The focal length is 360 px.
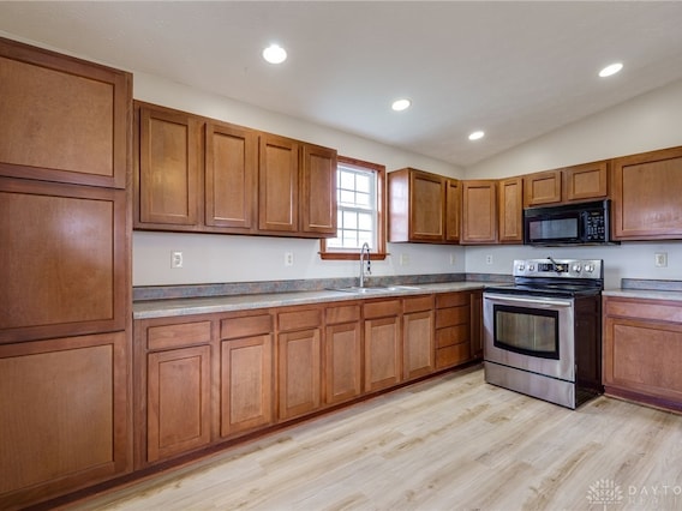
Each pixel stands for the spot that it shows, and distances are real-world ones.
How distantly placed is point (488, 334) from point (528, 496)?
70.9 inches

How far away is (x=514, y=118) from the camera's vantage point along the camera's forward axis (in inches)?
142

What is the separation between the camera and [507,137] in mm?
4061

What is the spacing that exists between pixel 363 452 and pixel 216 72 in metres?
2.68

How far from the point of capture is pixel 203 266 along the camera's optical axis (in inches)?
106

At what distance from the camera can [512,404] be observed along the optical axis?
3035 millimetres

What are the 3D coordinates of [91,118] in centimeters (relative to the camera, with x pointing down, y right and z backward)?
(-68, -124, -180)

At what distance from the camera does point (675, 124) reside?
3.25m

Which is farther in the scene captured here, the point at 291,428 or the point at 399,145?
the point at 399,145

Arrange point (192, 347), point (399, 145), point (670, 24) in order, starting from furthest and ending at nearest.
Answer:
point (399, 145) > point (670, 24) > point (192, 347)

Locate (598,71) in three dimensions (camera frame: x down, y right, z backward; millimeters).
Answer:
(-1472, 2054, -2943)

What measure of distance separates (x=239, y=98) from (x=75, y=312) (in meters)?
1.92

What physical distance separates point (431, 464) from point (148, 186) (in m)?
2.38

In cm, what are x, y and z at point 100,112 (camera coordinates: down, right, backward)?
(-72, -121, -182)

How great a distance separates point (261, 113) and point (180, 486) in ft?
8.68

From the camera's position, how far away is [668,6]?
2.31 meters

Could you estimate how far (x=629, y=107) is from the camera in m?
3.50

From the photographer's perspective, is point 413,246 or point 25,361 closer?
point 25,361

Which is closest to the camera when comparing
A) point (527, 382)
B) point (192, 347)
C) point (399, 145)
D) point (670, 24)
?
point (192, 347)

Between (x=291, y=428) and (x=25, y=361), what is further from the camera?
(x=291, y=428)

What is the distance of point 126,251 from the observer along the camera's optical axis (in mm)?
1878

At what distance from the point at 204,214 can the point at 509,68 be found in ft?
8.16

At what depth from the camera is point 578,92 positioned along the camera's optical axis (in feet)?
10.7
